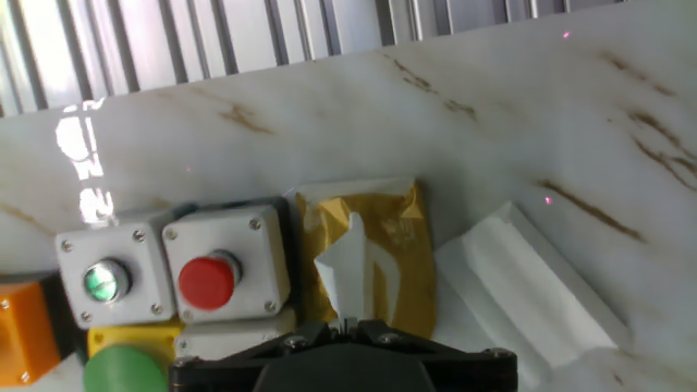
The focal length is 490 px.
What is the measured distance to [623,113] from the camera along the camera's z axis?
347 mm

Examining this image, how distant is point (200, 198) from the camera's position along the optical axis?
39.0 cm

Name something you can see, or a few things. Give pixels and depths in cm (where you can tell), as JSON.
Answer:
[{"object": "napkin", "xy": [342, 271]}, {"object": "packet", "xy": [394, 253], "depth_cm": 32.5}]

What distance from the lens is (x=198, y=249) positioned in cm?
32.6

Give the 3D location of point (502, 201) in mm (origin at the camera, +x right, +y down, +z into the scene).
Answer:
(112, 8, 367)

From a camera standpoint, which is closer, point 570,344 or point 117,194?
point 570,344

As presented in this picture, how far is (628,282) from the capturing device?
369 millimetres

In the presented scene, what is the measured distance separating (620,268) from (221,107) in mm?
322

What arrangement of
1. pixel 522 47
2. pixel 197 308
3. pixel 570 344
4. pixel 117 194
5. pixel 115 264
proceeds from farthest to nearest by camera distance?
pixel 117 194, pixel 570 344, pixel 522 47, pixel 115 264, pixel 197 308

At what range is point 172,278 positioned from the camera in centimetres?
33.4

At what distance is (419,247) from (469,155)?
0.081 m

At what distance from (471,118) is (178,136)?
22.3 cm

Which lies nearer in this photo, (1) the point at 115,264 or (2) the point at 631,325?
(1) the point at 115,264

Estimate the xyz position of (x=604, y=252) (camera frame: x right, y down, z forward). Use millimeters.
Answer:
(188, 45, 366)

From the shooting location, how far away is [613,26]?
337 mm

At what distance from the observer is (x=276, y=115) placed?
0.372 meters

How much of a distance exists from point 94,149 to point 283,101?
158 mm

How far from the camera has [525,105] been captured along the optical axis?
35.3 centimetres
